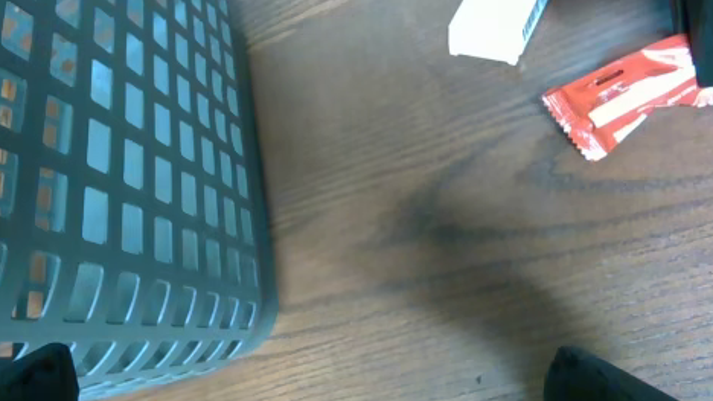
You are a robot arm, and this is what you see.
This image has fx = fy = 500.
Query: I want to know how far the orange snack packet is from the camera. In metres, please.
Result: 0.29
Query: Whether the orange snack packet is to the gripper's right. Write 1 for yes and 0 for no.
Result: 1
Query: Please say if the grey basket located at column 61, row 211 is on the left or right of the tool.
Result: left
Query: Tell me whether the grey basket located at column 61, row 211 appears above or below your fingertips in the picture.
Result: above
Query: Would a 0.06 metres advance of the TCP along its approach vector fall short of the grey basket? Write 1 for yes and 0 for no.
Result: 1
